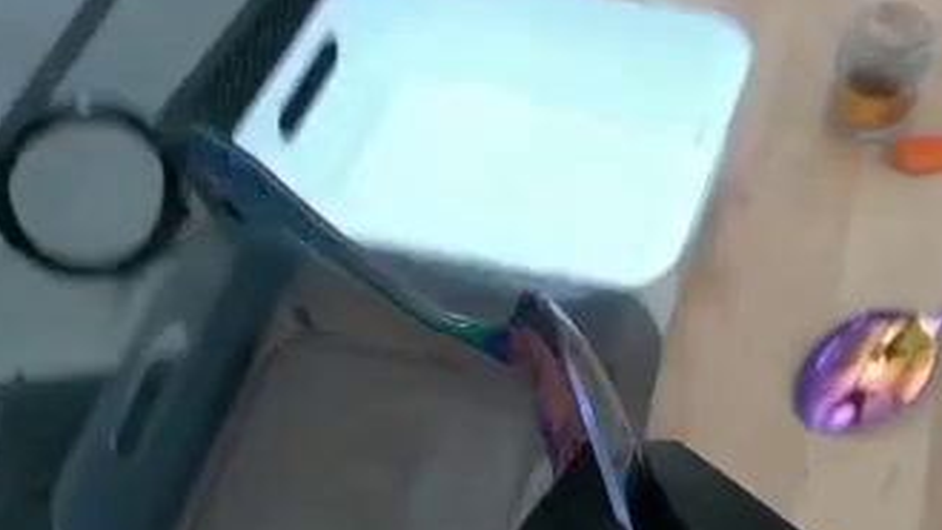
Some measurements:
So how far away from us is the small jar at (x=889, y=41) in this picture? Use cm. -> 40.7
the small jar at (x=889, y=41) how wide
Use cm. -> 4.0
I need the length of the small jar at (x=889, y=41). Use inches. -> 2.5
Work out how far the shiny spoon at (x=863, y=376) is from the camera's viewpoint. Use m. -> 0.383
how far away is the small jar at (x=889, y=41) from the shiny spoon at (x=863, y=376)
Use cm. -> 14.9
